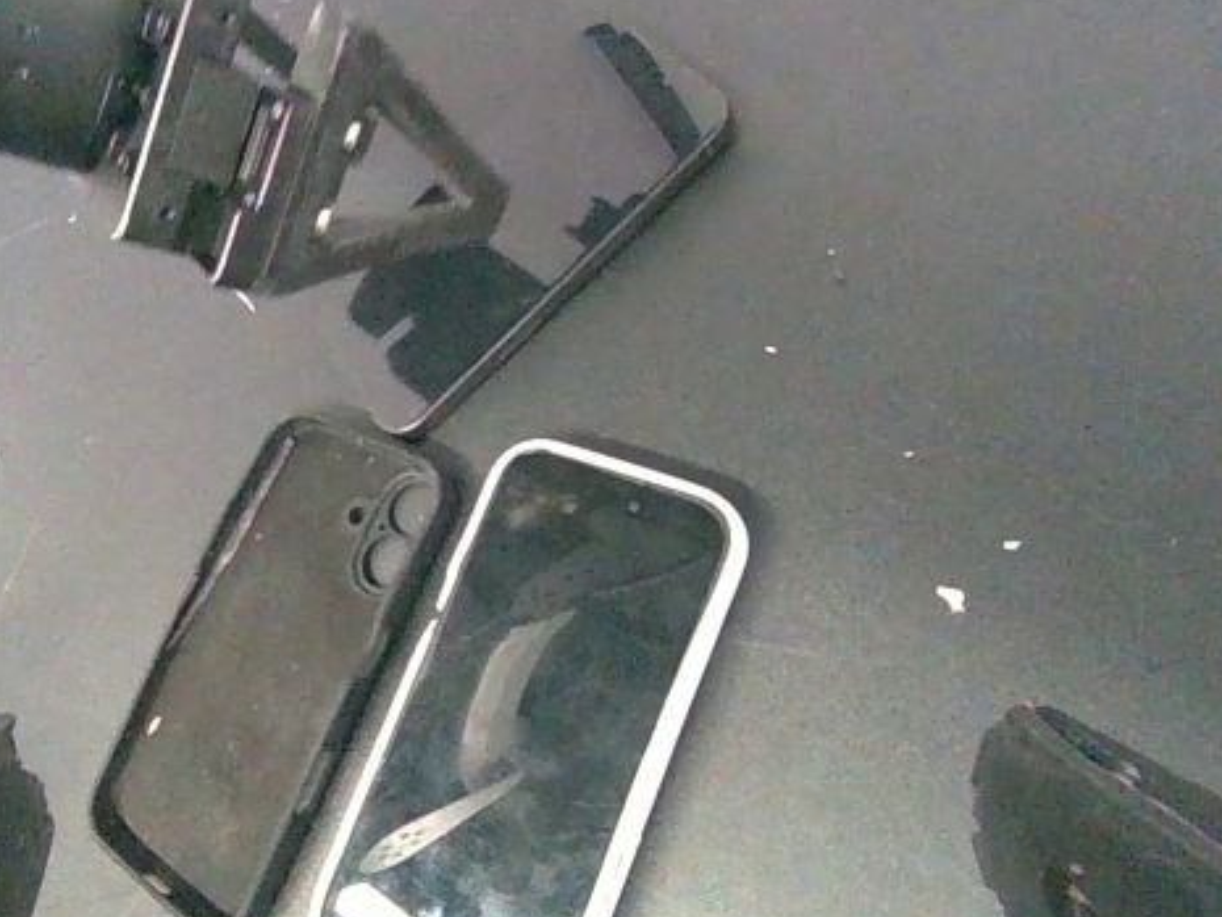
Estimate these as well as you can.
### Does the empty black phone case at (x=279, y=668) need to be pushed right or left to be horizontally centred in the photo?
right

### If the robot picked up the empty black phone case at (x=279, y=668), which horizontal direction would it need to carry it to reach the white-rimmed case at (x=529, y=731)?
right

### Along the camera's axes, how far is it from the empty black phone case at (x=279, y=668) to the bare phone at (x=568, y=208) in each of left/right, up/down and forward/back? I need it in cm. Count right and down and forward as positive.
[+9.1, -14.5, +0.7]

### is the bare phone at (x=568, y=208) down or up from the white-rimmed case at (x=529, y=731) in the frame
up

